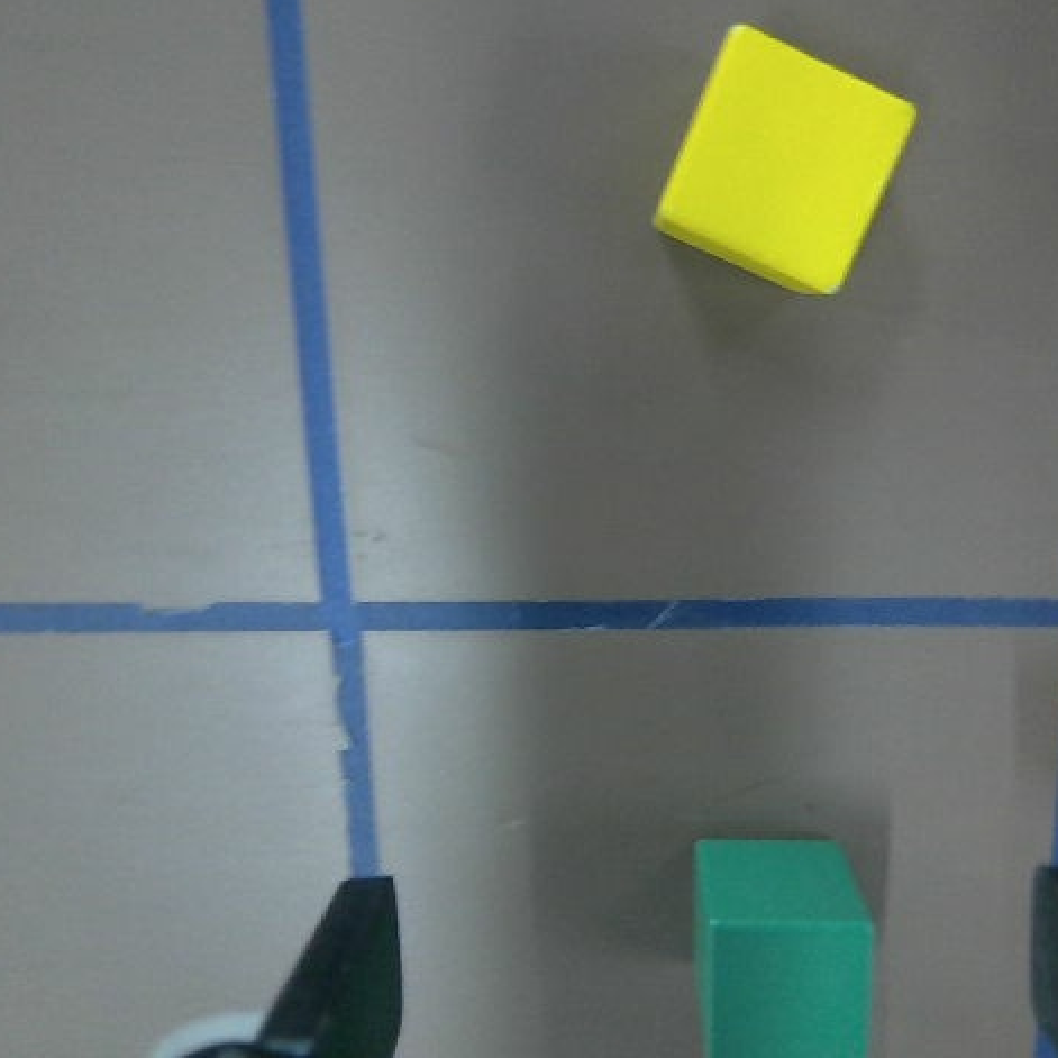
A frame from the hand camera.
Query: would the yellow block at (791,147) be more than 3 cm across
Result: Yes
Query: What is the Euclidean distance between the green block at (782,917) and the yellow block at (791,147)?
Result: 21.6 cm
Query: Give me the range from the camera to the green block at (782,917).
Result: 30.9 cm
